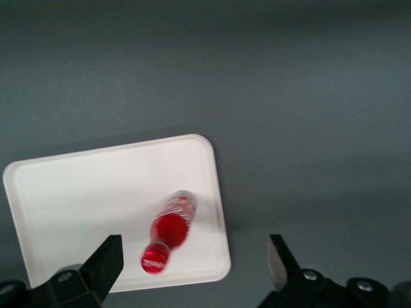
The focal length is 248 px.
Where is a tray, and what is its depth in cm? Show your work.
Location: (83, 198)
Edges: (17, 237), (222, 205)
Span in pixels = sqrt((222 - 17)^2 + (237 - 205)^2) = 207 px
Physical span ≈ 35.5 cm
Depth = focal length * physical span / span in pixels = 248 * 35.5 / 207 = 42.5 cm
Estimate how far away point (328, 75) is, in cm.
38.5
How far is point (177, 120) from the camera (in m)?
0.399
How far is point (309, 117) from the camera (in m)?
0.393
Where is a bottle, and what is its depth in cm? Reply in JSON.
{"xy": [168, 229], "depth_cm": 29.1}
